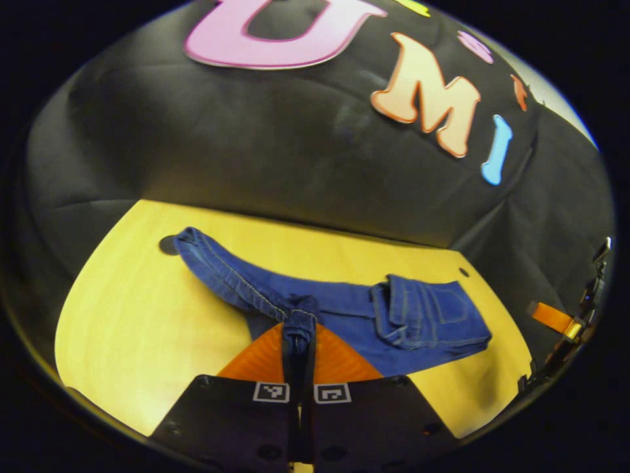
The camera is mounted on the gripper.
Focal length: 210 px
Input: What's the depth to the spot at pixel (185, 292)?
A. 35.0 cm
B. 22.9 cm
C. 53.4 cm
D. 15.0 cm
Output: B. 22.9 cm
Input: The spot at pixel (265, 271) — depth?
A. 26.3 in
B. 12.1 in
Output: B. 12.1 in
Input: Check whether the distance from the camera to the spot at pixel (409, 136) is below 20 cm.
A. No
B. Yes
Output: A. No
